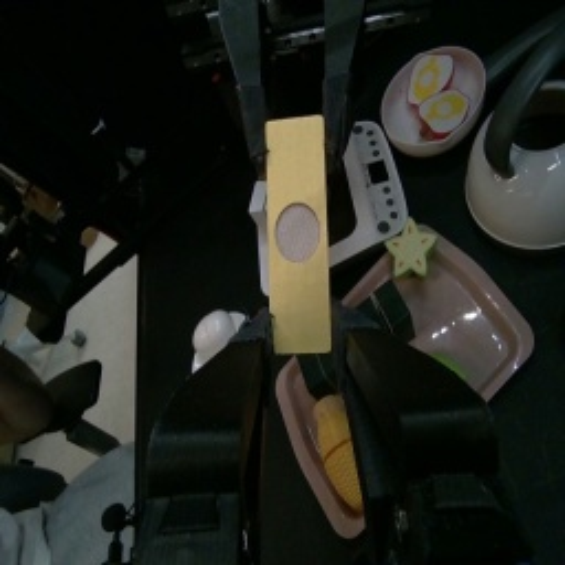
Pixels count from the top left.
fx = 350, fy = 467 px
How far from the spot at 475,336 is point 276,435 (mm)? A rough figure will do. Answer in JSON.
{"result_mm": 208}
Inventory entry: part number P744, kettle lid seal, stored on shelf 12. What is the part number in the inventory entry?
The part number is P744.
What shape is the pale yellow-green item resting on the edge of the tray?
It is shaped like a star.
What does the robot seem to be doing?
Holding a flat yellow block in its gripper
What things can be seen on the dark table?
Pink bowl with toy food, white kettle, pink tray, toy corn, star, white device
